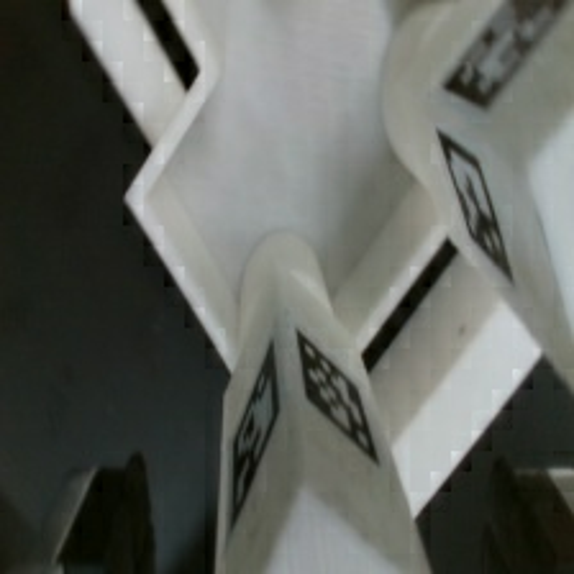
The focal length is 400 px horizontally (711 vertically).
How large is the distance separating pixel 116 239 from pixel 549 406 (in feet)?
0.61

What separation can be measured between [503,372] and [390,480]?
0.243ft

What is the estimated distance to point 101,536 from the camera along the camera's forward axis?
0.07 metres

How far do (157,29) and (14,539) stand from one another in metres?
0.13

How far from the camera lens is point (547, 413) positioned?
0.18m

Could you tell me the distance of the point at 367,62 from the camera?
0.14 m

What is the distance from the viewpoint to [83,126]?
0.454 feet

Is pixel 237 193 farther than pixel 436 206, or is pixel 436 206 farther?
pixel 237 193

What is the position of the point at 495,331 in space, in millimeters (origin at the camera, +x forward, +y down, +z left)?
(138, 9, -70)

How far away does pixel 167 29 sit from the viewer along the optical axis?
0.438 feet

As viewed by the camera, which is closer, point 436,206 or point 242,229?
point 436,206

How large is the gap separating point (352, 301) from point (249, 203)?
4.2 cm

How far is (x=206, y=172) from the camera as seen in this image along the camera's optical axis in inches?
5.62

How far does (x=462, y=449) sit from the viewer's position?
0.14m

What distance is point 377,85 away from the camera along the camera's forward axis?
143 mm

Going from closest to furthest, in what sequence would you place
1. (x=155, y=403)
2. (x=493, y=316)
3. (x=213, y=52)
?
1. (x=213, y=52)
2. (x=493, y=316)
3. (x=155, y=403)

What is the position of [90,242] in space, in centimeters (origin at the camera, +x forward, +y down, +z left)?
(14.7, -0.8, 7.2)

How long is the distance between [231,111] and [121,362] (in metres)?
0.07

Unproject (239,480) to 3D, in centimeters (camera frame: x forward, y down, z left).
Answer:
(9.3, 2.6, 1.2)

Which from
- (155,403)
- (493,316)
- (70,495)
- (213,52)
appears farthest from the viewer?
(155,403)

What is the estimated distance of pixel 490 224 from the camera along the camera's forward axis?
8.8 cm

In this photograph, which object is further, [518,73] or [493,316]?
[493,316]
